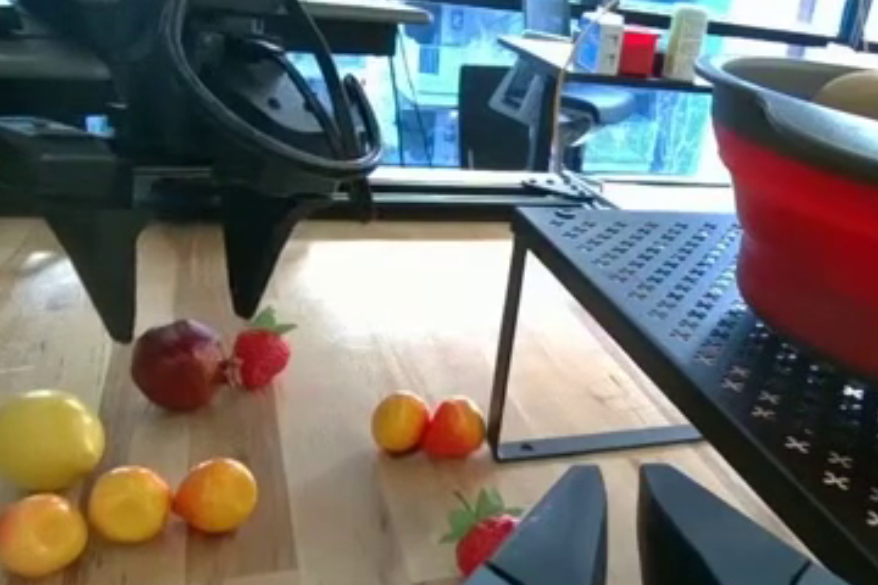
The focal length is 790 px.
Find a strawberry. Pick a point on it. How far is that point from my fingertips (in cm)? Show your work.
Where the fingertips would meet: pixel (634, 491), depth ~ 10.9 cm
Strawberry: pixel (262, 352), depth ~ 43.6 cm
Ahead = object depth - fingertip depth = 43.6 - 10.9 = 32.7 cm
Right of the fingertips ~ -17.4 cm
Down from the fingertips ~ -2.1 cm
Distance = sqrt(ahead**2 + right**2 + down**2) = sqrt(32.7**2 + (-17.4)**2 + (-2.1)**2) = 37.1 cm
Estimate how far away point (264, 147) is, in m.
0.33
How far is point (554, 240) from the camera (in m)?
0.33
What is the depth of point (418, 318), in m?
0.56
